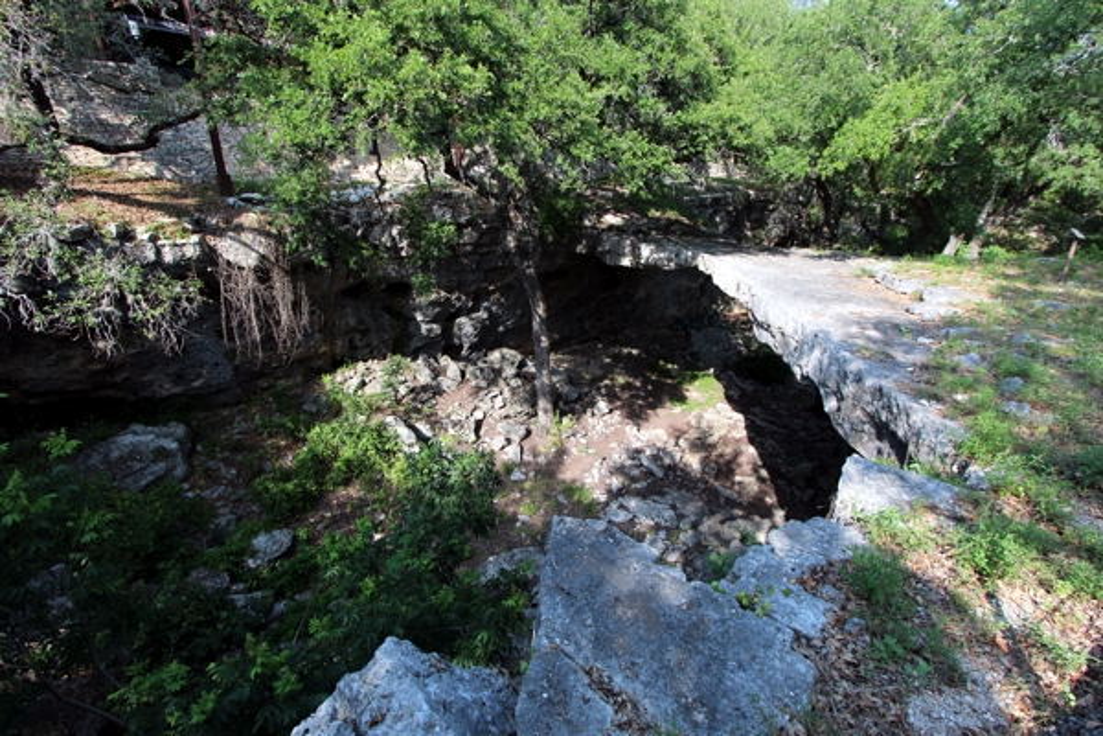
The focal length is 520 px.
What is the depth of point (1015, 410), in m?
4.910
